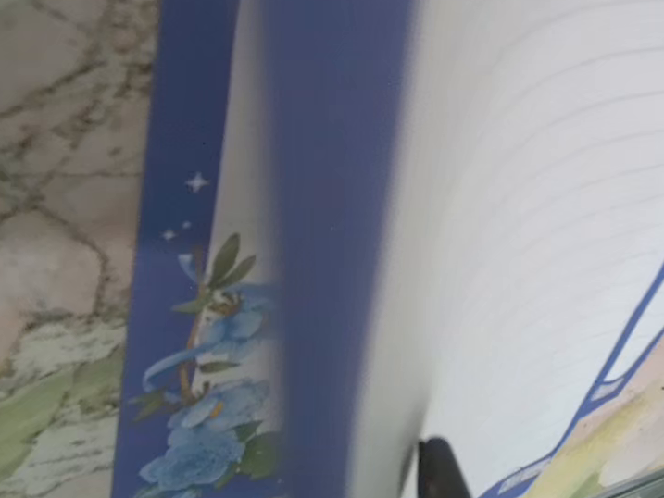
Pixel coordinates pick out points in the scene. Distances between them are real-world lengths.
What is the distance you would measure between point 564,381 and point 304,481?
84 millimetres

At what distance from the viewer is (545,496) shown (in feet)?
0.887

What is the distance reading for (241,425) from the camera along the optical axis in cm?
14.7

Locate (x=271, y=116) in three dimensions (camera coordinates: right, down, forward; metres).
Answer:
(-0.009, -0.019, 0.092)

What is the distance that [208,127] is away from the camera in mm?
90

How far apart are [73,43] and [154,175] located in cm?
2.2

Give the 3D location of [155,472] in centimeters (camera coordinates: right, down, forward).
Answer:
(-3.7, 4.3, 14.9)

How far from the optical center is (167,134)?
8.8 centimetres

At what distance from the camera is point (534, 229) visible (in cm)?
13.6

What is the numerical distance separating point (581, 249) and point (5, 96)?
124 millimetres

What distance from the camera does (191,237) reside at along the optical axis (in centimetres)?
10.4

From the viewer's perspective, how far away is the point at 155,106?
0.278 ft

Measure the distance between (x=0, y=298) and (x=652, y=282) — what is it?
15.9cm

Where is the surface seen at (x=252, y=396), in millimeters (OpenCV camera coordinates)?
(-16, 27, 141)

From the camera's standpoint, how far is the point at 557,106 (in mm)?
111

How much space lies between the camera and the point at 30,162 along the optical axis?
0.085 m
